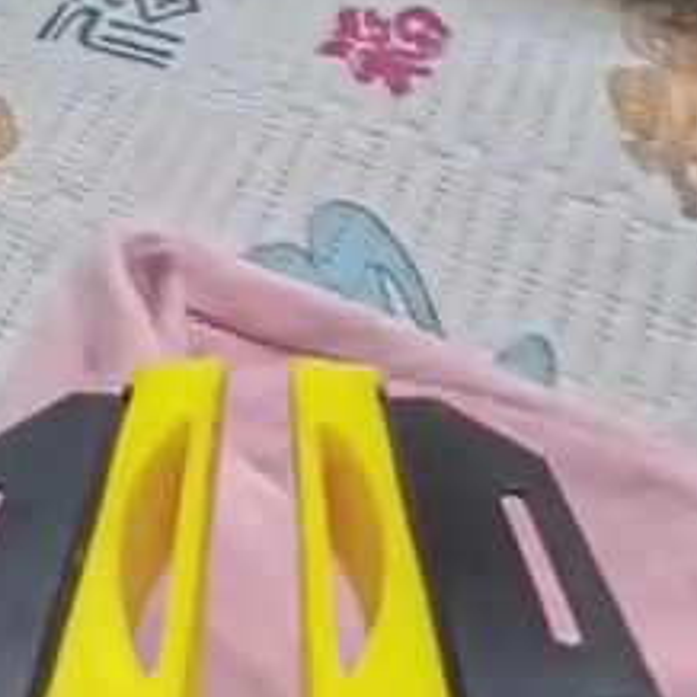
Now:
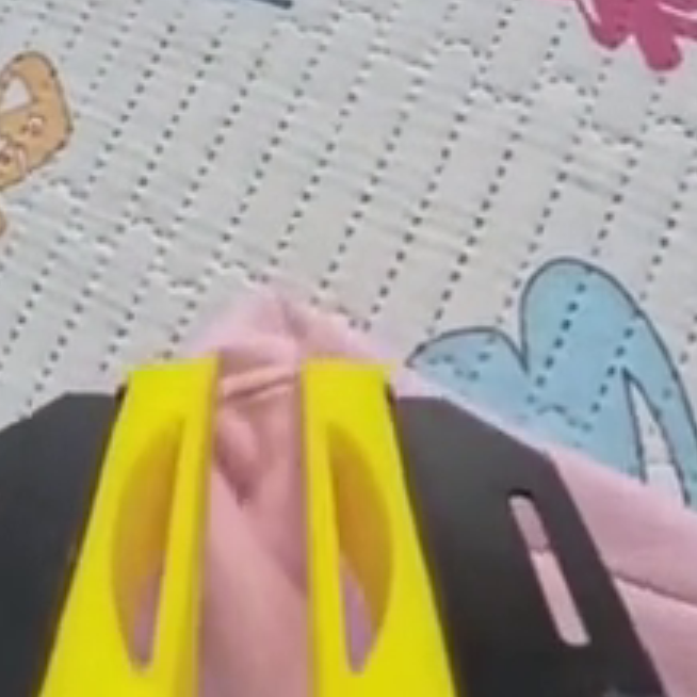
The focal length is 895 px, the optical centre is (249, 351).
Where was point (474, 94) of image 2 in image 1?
[281, 111]
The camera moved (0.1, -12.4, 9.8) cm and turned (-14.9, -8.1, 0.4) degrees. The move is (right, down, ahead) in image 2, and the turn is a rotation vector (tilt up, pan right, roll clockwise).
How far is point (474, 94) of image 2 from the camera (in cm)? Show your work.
In image 1: (281, 111)
Lens distortion: too large to triangulate
Depth by eye ≈ 22.8 cm
